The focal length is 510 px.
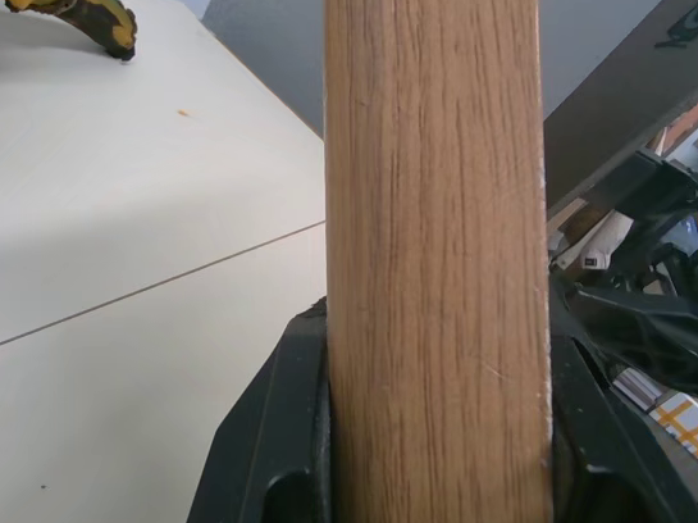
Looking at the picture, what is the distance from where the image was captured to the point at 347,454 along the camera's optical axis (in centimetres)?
6.5

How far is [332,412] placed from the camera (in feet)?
0.23

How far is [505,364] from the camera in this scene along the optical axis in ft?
0.21

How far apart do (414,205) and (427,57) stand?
2.1 centimetres

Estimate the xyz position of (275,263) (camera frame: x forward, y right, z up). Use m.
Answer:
(0.398, -0.056, -0.002)

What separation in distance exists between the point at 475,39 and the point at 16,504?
225 millimetres

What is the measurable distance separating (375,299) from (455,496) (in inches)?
1.04

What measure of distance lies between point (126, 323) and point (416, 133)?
0.25m

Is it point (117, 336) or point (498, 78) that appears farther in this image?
point (117, 336)

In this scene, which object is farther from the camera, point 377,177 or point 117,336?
point 117,336

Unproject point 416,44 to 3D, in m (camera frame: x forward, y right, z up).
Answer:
(0.070, 0.010, 0.030)

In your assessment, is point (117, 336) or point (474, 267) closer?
point (474, 267)

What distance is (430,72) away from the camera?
0.07 metres

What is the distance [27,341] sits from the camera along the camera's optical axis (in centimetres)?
23.6

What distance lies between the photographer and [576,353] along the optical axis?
0.08 meters

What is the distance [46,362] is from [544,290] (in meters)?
0.24

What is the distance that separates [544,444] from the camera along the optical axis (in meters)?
0.06

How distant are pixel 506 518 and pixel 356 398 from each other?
0.02m

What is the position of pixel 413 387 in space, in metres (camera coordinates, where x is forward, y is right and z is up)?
(0.062, 0.008, -0.016)

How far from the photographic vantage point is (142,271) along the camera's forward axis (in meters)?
0.31

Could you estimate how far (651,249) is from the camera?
0.18 meters
